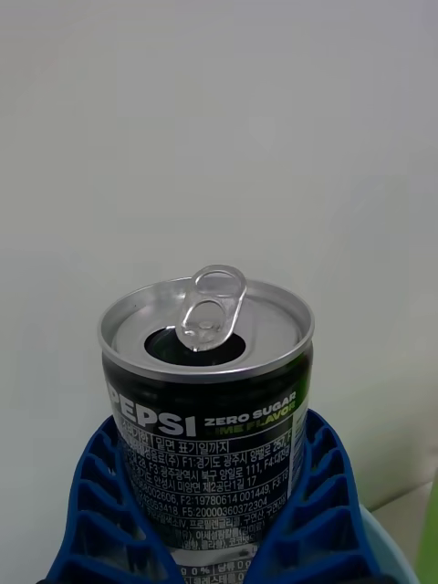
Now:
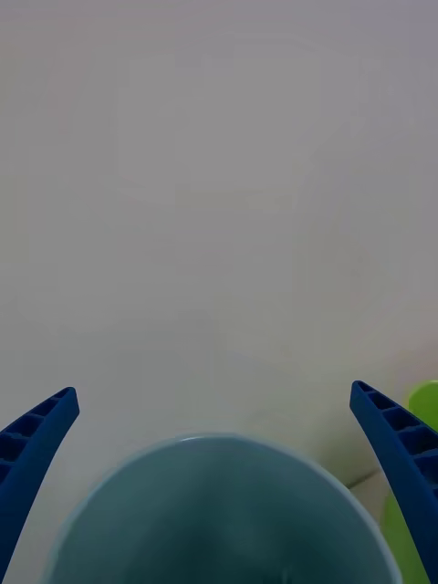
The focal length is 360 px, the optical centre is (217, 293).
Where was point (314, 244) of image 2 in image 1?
[344, 251]
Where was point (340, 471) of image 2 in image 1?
[377, 486]
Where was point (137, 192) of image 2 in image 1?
[155, 205]
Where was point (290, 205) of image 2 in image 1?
[318, 212]
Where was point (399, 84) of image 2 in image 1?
out of view
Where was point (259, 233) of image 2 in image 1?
[285, 242]
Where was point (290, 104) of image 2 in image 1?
[316, 105]
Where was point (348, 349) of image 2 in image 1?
[383, 360]
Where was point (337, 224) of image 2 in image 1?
[369, 229]
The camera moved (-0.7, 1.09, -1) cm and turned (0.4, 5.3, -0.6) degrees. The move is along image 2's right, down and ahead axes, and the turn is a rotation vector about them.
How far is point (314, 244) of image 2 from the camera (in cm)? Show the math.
Match in image 1: (344, 251)
Lens distortion: small
With the camera's turn undone = (344, 251) rotated by (-0.4, -5.3, 0.6) degrees = (308, 256)
Shift in y = 256 - 244 = 12 px
Pixels from centre = 256 - 293 = -37 px
Depth = (focal length * move down - pixels from centre * move ahead) / shift = (360 * 1.09 - (-37) * (-1)) / 12 = (392.4 - 37) / 12 = 355.4 / 12 = 29.6 cm
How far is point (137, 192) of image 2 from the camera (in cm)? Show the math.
Match in image 1: (155, 205)
Lens distortion: small
With the camera's turn undone = (155, 205) rotated by (-0.4, -5.3, 0.6) degrees = (121, 205)
Shift in x = 121 - 137 = -16 px
Pixels from centre = 121 - 217 = -96 px
Depth = (focal length * move right - pixels from centre * move ahead) / shift = (360 * (-0.7) - (-96) * (-1)) / (-16) = (-252 - 96) / (-16) = -348 / (-16) = 21.8 cm
